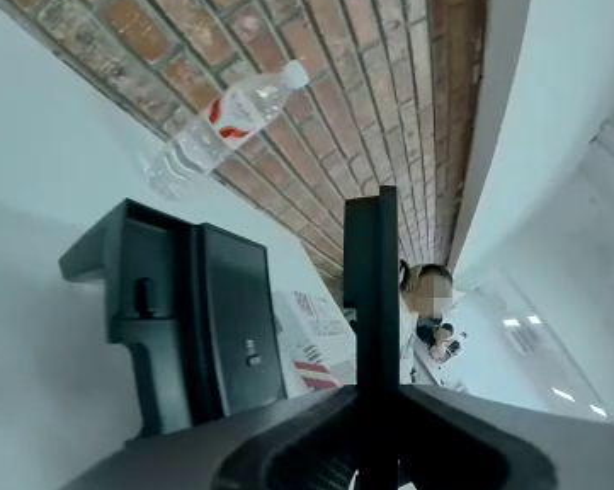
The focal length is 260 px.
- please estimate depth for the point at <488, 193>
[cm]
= 93.6
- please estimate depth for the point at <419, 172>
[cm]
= 84.3
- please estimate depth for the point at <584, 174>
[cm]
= 156.7
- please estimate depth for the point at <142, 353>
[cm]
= 10.9
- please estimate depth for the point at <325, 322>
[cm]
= 42.4
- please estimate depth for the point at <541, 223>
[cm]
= 250.7
